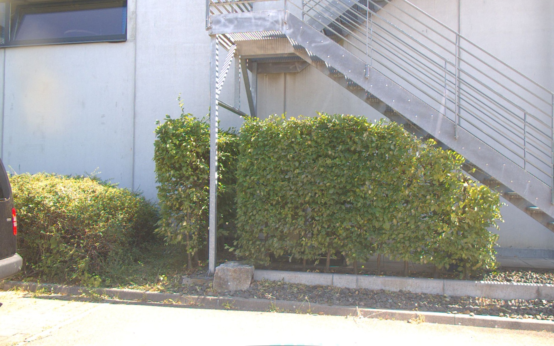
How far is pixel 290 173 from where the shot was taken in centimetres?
570

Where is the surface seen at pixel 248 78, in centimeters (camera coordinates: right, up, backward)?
(-54, 142, -760)

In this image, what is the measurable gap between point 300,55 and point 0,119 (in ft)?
21.1

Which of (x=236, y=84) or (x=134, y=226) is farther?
(x=236, y=84)

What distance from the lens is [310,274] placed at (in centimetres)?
565

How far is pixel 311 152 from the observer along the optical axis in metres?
5.62

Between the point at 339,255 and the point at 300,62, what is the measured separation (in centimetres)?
332

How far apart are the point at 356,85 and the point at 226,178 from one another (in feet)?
7.34

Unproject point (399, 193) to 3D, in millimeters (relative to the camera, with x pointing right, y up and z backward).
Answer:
(1375, -253, -5411)

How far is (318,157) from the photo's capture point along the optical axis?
5.67 metres

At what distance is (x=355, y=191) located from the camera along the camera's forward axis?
559cm

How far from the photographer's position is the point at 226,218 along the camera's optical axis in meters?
6.98

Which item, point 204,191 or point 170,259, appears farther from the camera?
point 170,259

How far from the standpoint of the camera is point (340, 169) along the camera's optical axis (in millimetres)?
5555

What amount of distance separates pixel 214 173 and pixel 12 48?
238 inches

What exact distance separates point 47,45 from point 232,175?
511 cm

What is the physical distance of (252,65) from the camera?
7991mm

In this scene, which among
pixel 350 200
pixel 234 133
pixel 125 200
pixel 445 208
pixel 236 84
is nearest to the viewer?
pixel 445 208

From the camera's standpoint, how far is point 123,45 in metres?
8.81

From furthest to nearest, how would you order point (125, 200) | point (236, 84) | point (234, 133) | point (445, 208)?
1. point (236, 84)
2. point (234, 133)
3. point (125, 200)
4. point (445, 208)

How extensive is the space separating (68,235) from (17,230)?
168 cm

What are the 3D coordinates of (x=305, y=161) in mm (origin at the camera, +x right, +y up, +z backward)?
(291, 106, -5749)

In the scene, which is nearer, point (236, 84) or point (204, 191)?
point (204, 191)
